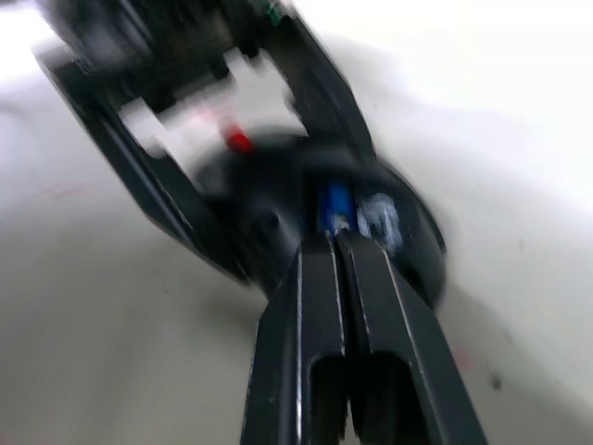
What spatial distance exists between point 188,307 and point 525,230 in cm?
11.4

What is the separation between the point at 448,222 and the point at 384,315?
0.076m

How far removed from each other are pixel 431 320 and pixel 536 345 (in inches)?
2.07

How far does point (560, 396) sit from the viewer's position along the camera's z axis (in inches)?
3.39

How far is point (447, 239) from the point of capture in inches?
4.80

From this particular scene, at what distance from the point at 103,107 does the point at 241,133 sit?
0.048 m

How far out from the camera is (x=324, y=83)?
13.6 centimetres

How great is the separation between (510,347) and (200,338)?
8.8 cm

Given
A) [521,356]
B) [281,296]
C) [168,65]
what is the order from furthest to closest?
[168,65] → [521,356] → [281,296]

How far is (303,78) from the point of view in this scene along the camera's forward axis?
143 mm

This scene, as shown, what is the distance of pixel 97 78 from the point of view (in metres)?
0.111

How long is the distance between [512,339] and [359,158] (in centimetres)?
7.0

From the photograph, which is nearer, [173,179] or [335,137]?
[173,179]

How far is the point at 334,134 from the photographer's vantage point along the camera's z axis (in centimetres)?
13.9

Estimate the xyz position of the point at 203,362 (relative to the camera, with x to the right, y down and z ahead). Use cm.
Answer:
(-2.8, 4.4, 10.8)

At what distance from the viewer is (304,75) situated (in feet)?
0.467

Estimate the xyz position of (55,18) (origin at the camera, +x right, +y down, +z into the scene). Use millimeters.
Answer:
(-76, -62, 113)

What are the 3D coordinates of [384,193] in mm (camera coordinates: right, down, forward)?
(27, -7, 113)

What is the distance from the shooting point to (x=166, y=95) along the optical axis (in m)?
0.139

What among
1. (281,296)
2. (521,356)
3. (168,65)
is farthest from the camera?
(168,65)

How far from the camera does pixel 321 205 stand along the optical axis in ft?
0.371

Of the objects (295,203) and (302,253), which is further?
(295,203)

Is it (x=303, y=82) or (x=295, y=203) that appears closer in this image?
(x=295, y=203)
